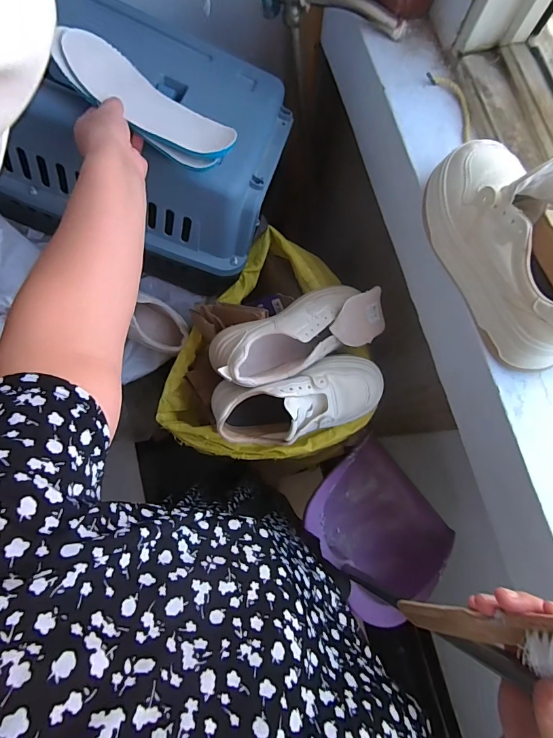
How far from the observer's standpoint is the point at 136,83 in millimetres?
463

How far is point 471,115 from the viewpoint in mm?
494

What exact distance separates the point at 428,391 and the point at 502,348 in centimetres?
37.6

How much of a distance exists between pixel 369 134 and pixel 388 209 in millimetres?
116

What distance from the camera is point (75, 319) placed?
31.6 centimetres

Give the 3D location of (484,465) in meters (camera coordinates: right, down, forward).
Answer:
(0.261, 0.122, 0.491)

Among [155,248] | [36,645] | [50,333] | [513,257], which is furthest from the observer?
[155,248]

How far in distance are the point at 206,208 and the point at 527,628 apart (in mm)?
551

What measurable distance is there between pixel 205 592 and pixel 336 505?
522 millimetres

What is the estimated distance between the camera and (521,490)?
428 millimetres

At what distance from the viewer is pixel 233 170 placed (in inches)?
20.50

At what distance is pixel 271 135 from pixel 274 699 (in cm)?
63.3

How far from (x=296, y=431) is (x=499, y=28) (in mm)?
551

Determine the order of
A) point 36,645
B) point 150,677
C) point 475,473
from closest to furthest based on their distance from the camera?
point 36,645 → point 150,677 → point 475,473

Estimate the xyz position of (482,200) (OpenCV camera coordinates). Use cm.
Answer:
(20.5, -16.7, 38.7)

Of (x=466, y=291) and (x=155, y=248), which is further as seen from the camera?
(x=155, y=248)

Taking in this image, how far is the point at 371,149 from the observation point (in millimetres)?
592

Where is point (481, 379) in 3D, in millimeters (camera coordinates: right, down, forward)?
(235, 12, 449)

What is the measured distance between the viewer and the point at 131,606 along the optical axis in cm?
22.1

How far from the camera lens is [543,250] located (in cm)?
41.9

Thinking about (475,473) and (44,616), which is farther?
(475,473)

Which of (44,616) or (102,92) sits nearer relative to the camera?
(44,616)

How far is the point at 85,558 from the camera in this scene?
21.1cm
